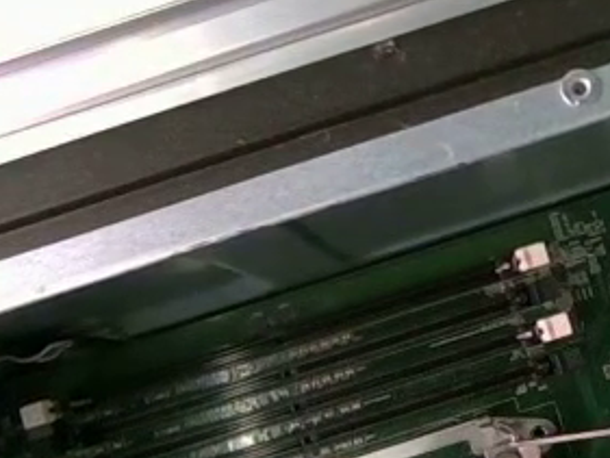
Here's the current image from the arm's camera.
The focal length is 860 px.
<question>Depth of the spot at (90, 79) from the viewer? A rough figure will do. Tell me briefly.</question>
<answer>The z-distance from the camera to the spot at (90, 79) is 30 centimeters.</answer>
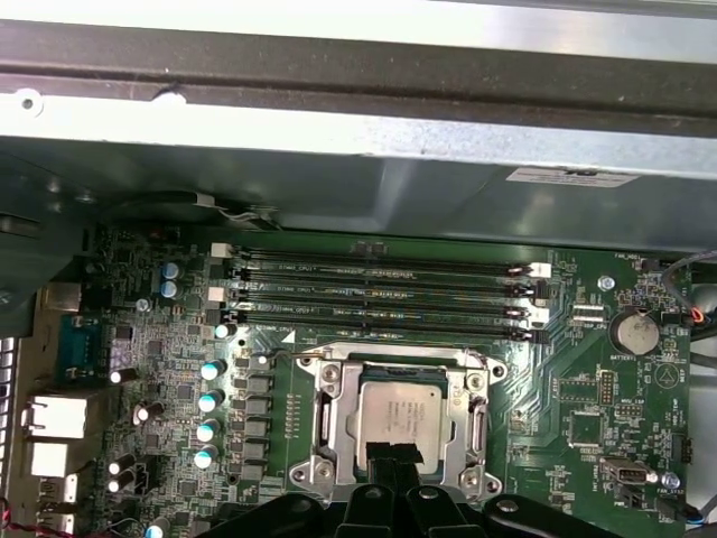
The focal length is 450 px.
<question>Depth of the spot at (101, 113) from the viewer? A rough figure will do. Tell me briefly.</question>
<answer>The z-distance from the camera to the spot at (101, 113) is 7 centimeters.</answer>
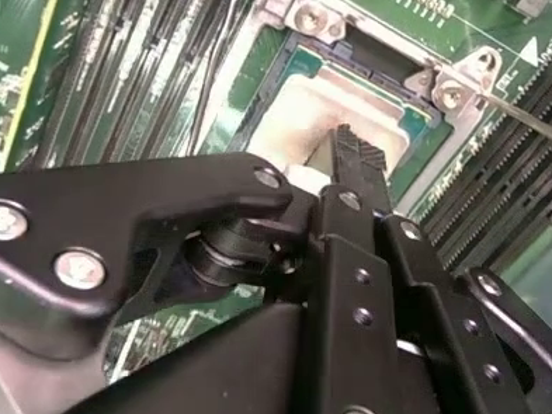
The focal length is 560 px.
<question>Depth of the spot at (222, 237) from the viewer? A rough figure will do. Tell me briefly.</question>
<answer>The z-distance from the camera to the spot at (222, 237) is 11 centimeters.</answer>
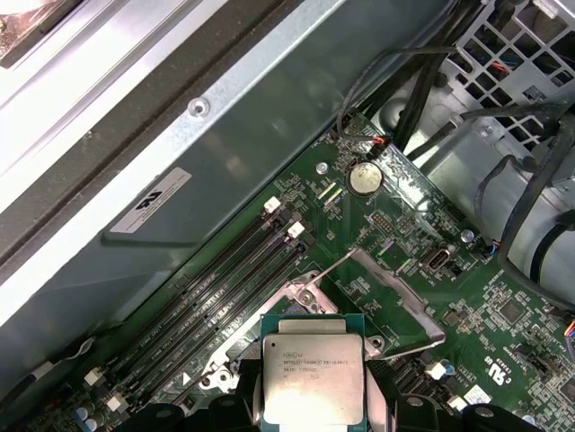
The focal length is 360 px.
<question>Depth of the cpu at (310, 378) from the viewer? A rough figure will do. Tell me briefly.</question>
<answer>The z-distance from the camera to the cpu at (310, 378) is 15 centimeters.</answer>
